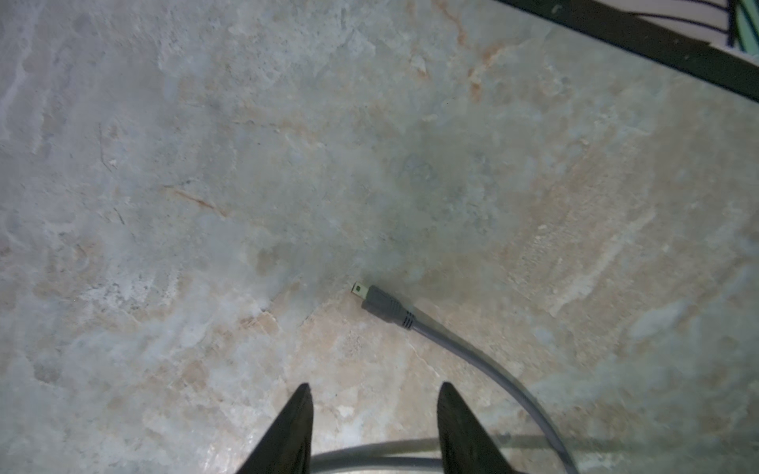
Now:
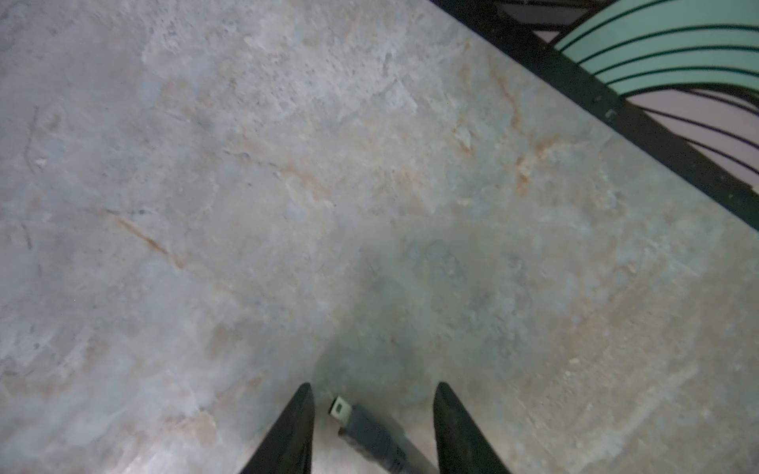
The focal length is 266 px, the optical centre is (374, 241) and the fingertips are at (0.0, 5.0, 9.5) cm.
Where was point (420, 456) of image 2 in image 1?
[426, 316]
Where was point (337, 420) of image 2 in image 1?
[358, 296]
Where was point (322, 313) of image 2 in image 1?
[333, 228]
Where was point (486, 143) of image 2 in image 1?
[438, 64]
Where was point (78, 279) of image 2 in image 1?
[159, 238]
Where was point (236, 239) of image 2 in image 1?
[259, 187]
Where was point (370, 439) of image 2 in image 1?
[384, 304]
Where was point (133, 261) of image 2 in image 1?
[191, 218]
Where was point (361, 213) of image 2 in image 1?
[347, 146]
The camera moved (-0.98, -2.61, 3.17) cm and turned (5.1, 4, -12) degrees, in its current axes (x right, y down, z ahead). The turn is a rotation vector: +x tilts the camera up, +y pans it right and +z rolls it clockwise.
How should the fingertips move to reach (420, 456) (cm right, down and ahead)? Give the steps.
Match in image 1: (426, 316)
Lens distortion: small
Corrected for the turn = (426, 316) rotated by (-5.1, -4, 12) degrees = (389, 349)
Disparity in y = 349 - 456 = -107 px
Pixels from centre = 349 - 241 = 108 px
Depth = (focal length × move down - pixels from centre × move ahead) / disparity = (266 × (-2.61) - 108 × 3.17) / (-107) = (-694.26 - 342.36) / (-107) = -1036.62 / (-107) = 9.7 cm
Right of the camera ≈ 1.7 cm
Down from the camera ≈ 7.3 cm
From the fingertips = (right, down, depth) - fingertips = (1.7, 7.3, 9.7) - (0.0, 5.0, 9.5) = (1.7, 2.3, 0.2) cm
Between the fingers? no
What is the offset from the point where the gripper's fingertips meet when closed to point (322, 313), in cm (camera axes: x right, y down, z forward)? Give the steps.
Match in image 1: (333, 228)
Lens distortion: small, but non-square pixels can throw off triangulation
Depth ≈ 10.5 cm
Right of the camera ≈ -2.0 cm
Down from the camera ≈ 2.6 cm
From the fingertips = (right, down, depth) - fingertips = (-2.0, 2.6, 10.5) - (0.0, 5.0, 9.5) = (-2.0, -2.4, 1.0) cm
Between the fingers? no
